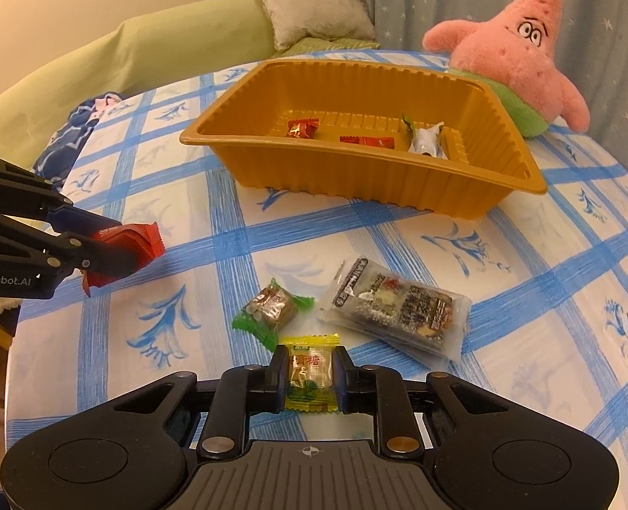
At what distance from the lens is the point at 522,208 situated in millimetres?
250

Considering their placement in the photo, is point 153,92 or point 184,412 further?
point 153,92

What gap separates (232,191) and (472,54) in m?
0.335

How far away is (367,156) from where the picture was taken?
0.190 meters

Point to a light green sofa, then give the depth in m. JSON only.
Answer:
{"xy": [99, 58], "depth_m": 0.885}

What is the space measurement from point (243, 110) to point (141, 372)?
25.0 centimetres

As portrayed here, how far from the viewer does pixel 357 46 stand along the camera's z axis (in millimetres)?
925

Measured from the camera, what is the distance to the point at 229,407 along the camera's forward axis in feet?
0.226

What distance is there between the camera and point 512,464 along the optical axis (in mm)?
42

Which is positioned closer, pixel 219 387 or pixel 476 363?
pixel 219 387

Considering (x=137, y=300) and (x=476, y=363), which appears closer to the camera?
(x=476, y=363)

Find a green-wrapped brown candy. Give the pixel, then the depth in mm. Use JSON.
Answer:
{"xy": [271, 308], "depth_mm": 176}

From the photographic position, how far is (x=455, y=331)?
0.159 meters

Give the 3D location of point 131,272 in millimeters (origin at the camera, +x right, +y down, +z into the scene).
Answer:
(-115, 9, 175)

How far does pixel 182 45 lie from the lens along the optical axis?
98.8 centimetres

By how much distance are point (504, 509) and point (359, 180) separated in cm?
22.1

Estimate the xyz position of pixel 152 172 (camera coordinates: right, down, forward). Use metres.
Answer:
(-0.171, -0.091, 0.298)

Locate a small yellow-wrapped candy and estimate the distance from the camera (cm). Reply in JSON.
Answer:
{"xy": [309, 374], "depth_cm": 12.6}

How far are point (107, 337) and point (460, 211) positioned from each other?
0.919ft

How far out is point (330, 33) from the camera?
1.004 metres
